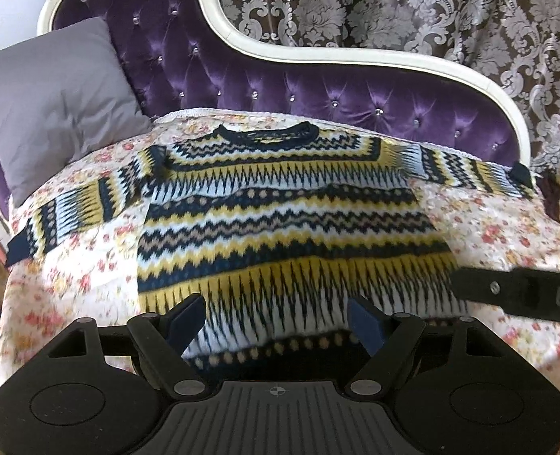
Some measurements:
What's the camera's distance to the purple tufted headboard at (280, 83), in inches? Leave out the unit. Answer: 24.5
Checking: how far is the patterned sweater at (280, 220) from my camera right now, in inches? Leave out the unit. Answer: 14.1
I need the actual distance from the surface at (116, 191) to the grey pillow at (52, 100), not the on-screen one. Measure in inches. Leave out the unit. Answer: 10.2
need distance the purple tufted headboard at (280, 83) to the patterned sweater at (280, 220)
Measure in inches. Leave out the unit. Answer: 16.2
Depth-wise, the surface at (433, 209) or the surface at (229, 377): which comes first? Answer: surface at (229, 377)
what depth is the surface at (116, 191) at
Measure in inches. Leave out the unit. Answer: 15.9
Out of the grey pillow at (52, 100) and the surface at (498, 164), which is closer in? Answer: grey pillow at (52, 100)
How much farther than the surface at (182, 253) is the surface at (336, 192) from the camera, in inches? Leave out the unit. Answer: 3.3
